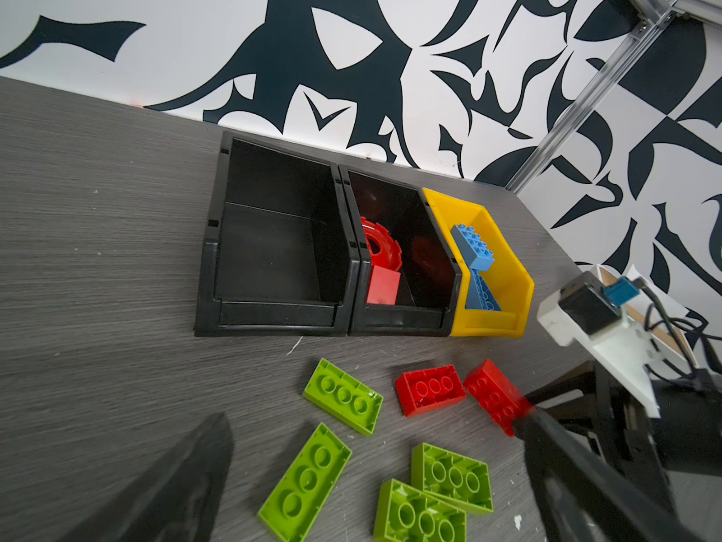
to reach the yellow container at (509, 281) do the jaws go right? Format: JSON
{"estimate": true}
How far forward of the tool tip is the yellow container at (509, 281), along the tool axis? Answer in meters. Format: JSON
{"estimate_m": 0.284}
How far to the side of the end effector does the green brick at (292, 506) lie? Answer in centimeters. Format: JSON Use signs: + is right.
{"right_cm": -5.2}
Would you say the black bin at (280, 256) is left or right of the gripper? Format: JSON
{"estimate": "left"}
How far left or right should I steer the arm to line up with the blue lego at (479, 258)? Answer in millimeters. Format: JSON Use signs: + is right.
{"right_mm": 134}
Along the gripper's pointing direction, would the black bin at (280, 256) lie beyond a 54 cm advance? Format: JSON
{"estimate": false}
